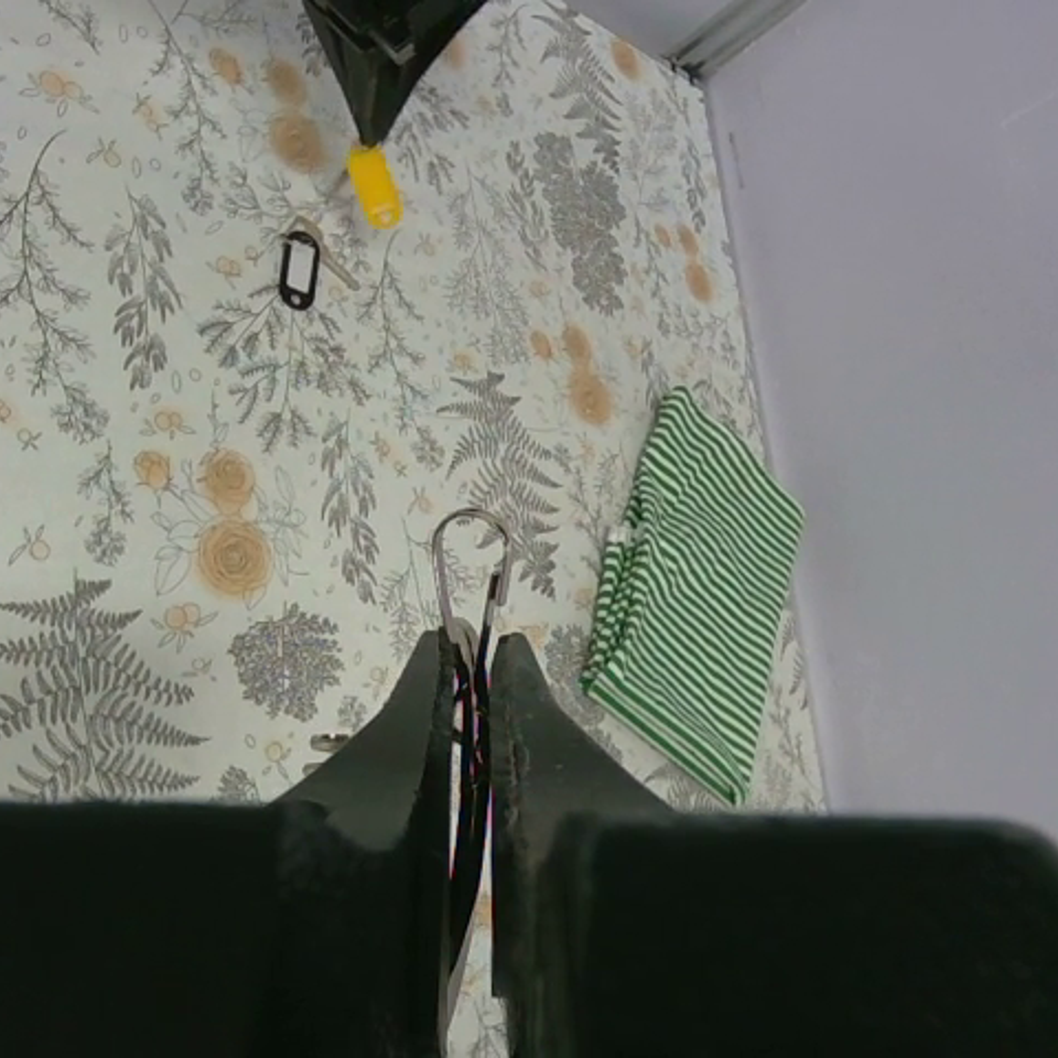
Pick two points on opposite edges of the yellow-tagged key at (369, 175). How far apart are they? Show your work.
Actual size: about 4.8 cm
Edge pixels: (358, 146), (390, 226)
Size in pixels = sqrt((390 - 358)^2 + (226 - 146)^2) = 86 px
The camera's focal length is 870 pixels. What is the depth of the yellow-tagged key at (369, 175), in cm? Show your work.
Depth = focal length * actual size / size in pixels = 870 * 4.8 / 86 = 48.6 cm
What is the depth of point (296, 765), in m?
0.43
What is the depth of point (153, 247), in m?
0.44
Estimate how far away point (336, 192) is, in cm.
52.5
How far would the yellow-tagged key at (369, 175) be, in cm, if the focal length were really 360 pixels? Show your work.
Depth = focal length * actual size / size in pixels = 360 * 4.8 / 86 = 20.1 cm
